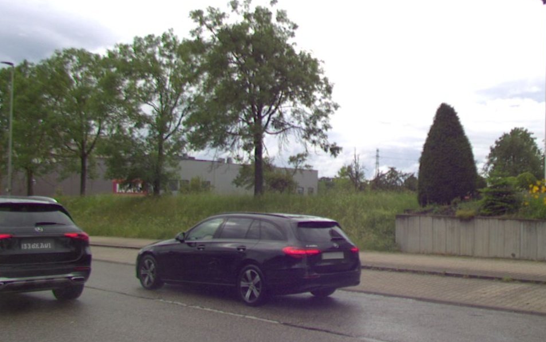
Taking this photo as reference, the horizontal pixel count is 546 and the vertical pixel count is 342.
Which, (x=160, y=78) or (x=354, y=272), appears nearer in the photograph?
(x=354, y=272)

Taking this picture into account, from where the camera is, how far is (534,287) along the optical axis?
10.6 m

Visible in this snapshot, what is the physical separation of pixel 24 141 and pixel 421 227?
3361 centimetres

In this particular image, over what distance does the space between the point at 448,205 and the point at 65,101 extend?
1583 inches

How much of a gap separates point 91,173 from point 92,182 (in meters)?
0.81

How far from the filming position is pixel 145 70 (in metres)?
33.9

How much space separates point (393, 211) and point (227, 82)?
9532mm

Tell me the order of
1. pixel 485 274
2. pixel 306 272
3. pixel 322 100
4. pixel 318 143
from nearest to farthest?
pixel 306 272 < pixel 485 274 < pixel 318 143 < pixel 322 100

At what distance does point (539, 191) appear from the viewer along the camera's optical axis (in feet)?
58.5

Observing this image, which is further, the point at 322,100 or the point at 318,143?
the point at 322,100

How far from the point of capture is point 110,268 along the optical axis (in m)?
7.81

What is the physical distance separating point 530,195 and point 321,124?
12703mm

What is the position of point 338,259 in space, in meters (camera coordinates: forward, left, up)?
(7.75, -0.90, -1.17)

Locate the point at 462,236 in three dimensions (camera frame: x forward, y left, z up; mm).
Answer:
(17173, -5898, -1994)

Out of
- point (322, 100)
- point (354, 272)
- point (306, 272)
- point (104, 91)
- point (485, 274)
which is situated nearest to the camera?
point (354, 272)

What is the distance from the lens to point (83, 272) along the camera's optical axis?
7596 millimetres

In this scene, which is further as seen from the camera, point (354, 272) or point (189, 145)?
point (189, 145)

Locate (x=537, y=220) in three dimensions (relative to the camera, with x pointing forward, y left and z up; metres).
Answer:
(15.66, -7.63, -1.37)

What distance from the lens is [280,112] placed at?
31.2m

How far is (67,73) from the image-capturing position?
4547 cm

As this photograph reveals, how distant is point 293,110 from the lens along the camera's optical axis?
31.1 metres

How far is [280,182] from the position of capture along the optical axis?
248 ft

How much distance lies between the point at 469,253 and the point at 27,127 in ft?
111
